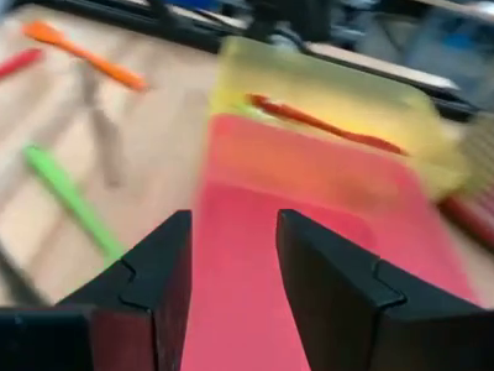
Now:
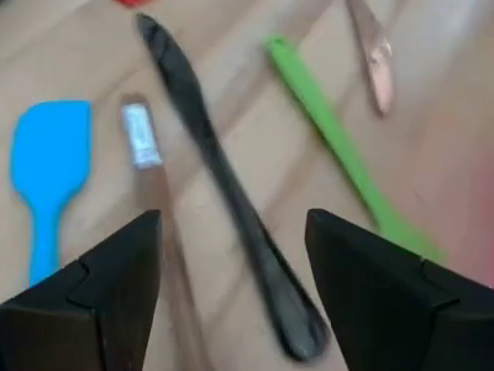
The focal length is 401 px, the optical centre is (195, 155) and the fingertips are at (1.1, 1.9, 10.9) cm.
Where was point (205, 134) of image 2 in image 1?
out of view
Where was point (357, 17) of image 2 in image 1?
[98, 123]
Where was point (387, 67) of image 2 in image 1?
[119, 153]
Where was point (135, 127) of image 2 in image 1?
out of view
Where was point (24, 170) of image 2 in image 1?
out of view
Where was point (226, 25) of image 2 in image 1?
out of view
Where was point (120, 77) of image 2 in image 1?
out of view
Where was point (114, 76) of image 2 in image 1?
out of view
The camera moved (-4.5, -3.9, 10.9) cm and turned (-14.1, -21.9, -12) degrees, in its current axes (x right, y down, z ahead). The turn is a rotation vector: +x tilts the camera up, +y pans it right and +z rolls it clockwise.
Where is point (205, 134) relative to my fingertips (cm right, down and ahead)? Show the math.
In image 1: out of view, so can't triangulate
Depth ≈ 22.6 cm
Right of the camera = (x - centre x) * depth / focal length = (205 - 195) * 22.6 / 401 = 0.6 cm
Down from the camera = (y - centre y) * depth / focal length = (134 - 155) * 22.6 / 401 = -1.2 cm
From the fingertips = (right, down, depth) - fingertips = (0.6, -1.2, 22.6) - (1.1, 1.9, 10.9) = (-0.5, -3.1, 11.7) cm
Would closing now pinch that exact spot? no
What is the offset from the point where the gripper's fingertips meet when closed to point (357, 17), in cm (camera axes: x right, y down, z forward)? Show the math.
In image 1: (98, 123)
Lens distortion: small
With the camera's turn undone = (98, 123) rotated by (14.1, 21.9, 12) degrees = (272, 16)
Shift in x = 272 - 357 = -85 px
Pixels from centre = 272 - 195 = 77 px
Depth = (focal length * move right - pixels from centre * move ahead) / shift = (401 * (-4.5) - 77 * 10.9) / (-85) = (-1804.5 - 839.3) / (-85) = -2643.8 / (-85) = 31.1 cm
Right of the camera = (x - centre x) * depth / focal length = (357 - 195) * 31.1 / 401 = 12.6 cm
Down from the camera = (y - centre y) * depth / focal length = (17 - 155) * 31.1 / 401 = -10.7 cm
From the fingertips = (right, down, depth) - fingertips = (12.6, -10.7, 31.1) - (1.1, 1.9, 10.9) = (11.5, -12.6, 20.2) cm
Would closing now pinch that exact spot? no
